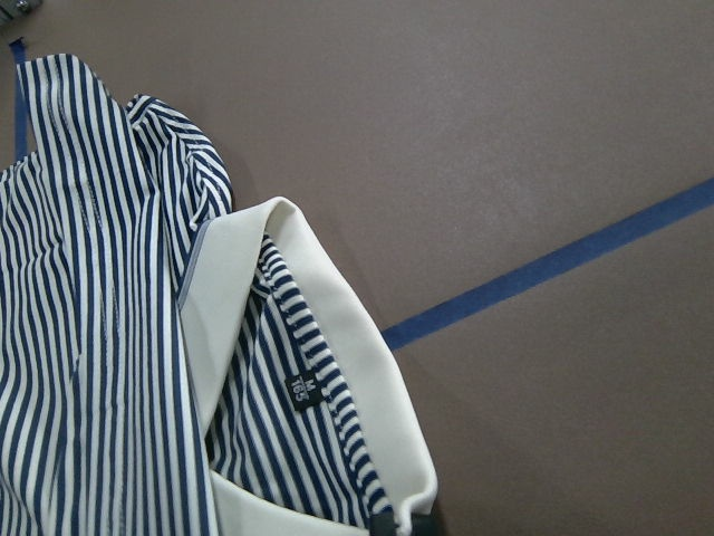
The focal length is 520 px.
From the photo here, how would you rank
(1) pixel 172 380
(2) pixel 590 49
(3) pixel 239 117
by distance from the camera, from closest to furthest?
(1) pixel 172 380, (2) pixel 590 49, (3) pixel 239 117

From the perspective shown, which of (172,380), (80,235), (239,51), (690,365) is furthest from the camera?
(239,51)

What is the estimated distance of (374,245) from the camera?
237mm

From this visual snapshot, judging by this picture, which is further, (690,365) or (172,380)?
(172,380)

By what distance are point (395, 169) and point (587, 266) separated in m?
0.098

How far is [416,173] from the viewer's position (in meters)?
0.246

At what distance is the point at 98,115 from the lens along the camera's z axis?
282 millimetres

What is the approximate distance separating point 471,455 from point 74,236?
22.4 cm

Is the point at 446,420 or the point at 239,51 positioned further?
the point at 239,51

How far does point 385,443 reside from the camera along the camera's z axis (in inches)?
7.34

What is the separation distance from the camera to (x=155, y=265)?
249mm

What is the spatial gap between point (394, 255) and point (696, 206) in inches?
4.78

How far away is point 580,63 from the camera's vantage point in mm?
244

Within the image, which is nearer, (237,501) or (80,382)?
(237,501)

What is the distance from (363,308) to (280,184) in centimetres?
9.0

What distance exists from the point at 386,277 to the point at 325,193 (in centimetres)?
5.8

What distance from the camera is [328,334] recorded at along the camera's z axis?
0.212 m

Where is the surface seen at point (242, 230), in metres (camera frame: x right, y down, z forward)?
(-0.053, -0.016, 0.237)

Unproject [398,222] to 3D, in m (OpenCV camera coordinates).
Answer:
(0.019, -0.020, 0.238)

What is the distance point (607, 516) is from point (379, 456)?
77mm

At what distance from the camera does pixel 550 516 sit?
174mm

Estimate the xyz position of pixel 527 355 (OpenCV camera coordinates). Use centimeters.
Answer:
(6.4, 3.4, 19.7)

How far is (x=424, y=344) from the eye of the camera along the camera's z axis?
0.691ft
